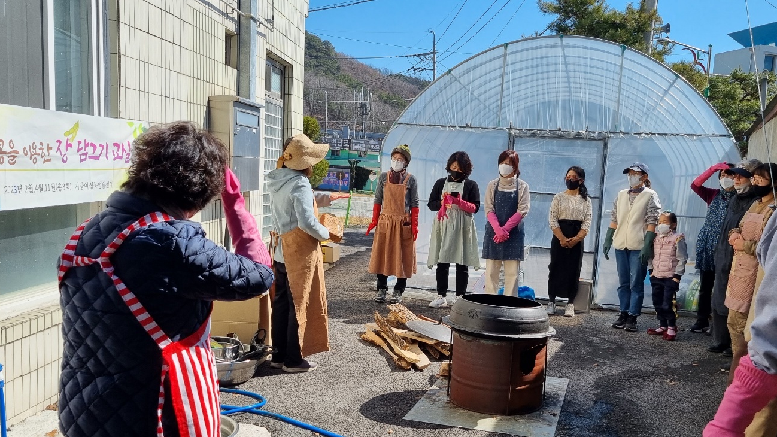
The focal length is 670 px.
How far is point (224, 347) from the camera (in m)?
5.555
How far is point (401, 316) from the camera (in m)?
7.479
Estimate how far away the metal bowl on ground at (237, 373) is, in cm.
539.8
